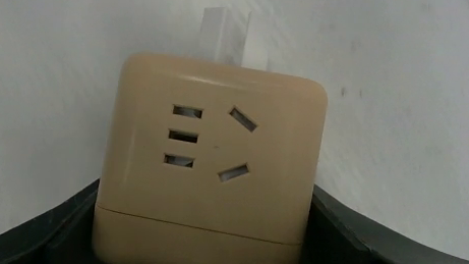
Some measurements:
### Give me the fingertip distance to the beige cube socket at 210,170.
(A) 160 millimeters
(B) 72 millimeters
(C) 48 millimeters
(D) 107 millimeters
C

